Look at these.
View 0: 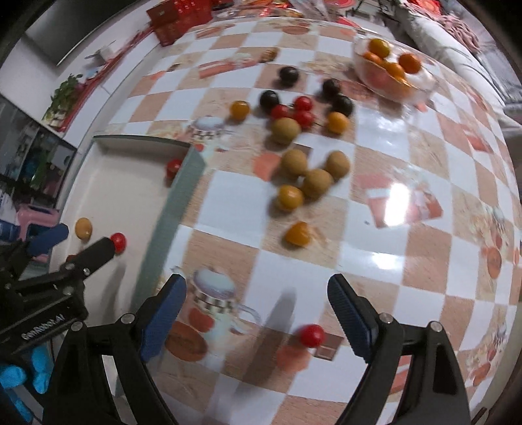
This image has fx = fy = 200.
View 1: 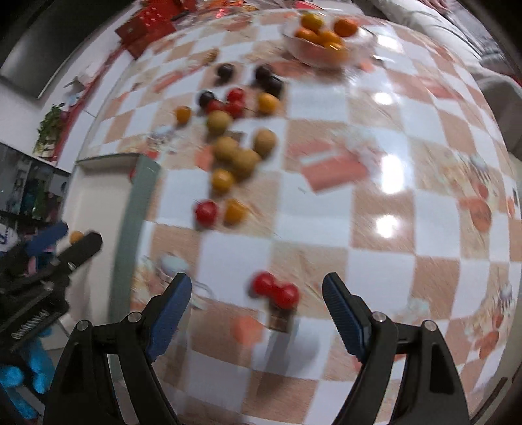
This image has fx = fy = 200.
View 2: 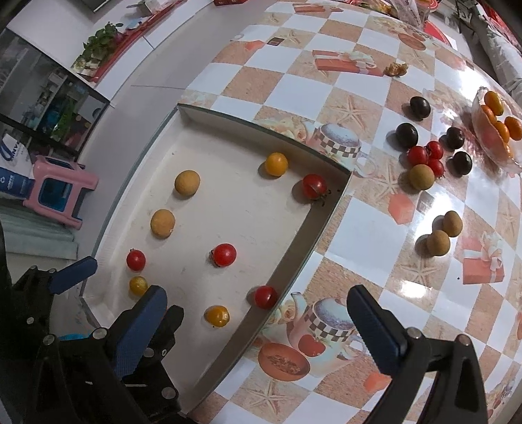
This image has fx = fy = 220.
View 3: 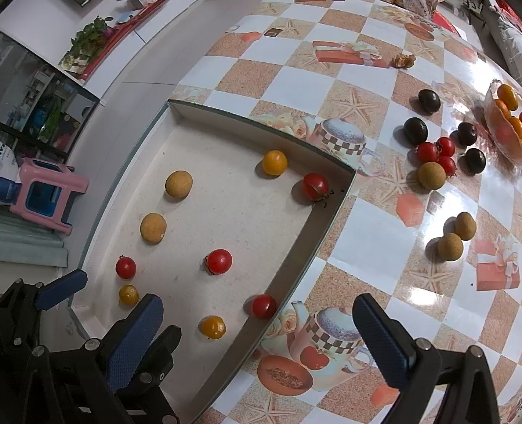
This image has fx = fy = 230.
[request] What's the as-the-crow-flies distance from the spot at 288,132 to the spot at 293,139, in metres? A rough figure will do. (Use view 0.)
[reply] 0.01
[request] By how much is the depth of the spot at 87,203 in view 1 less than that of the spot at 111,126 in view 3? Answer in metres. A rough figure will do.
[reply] 0.88
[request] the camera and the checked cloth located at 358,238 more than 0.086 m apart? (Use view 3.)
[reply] yes
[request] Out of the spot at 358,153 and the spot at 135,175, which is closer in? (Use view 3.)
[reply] spot at 358,153
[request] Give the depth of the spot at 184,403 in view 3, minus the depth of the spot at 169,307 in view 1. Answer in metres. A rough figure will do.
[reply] 0.09
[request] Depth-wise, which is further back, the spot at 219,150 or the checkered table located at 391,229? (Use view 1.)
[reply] spot at 219,150
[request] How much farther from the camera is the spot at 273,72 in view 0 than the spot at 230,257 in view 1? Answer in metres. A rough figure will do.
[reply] 0.04
